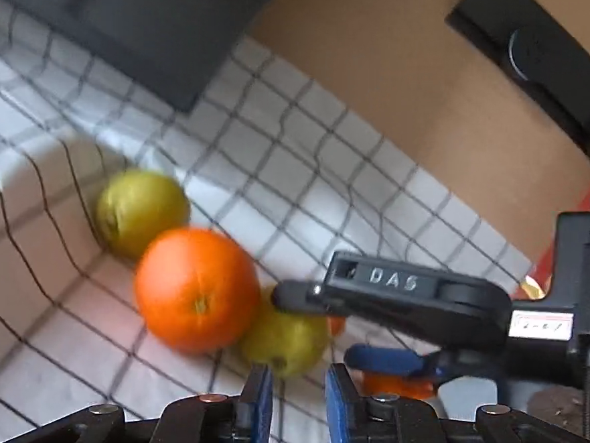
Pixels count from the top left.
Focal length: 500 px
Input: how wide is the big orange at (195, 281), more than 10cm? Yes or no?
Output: No
